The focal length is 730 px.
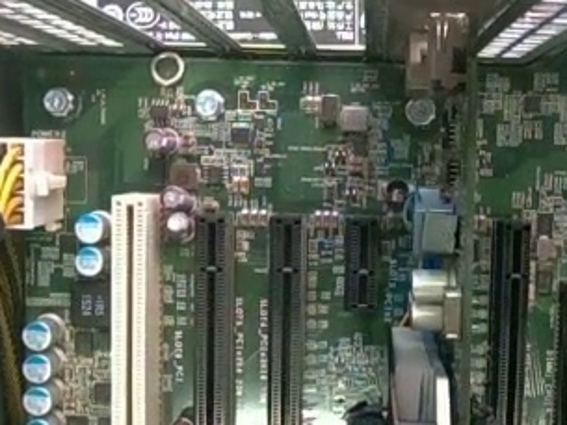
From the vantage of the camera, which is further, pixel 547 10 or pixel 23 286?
pixel 23 286

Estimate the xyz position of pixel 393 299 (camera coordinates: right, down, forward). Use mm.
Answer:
(31, 24, 204)

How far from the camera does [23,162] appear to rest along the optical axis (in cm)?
18.9

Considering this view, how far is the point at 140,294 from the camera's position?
20.1 cm

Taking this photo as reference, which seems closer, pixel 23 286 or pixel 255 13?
pixel 255 13

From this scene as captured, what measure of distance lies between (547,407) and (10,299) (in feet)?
0.500

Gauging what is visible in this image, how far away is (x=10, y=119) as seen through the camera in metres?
0.216

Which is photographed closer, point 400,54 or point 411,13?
point 411,13

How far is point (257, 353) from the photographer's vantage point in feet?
0.685

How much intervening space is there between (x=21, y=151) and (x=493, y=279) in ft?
0.418

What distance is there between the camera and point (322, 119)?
202mm

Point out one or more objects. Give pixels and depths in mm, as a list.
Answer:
- gpu (422, 396): 135 mm

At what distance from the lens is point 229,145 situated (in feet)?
0.674

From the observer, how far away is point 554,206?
0.197m

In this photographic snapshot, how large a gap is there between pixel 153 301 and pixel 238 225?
0.031 metres

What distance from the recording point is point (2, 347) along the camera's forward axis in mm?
212

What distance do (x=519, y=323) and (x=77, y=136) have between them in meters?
0.133

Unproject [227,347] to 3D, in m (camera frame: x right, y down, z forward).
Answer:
(-0.015, 0.038, 0.209)
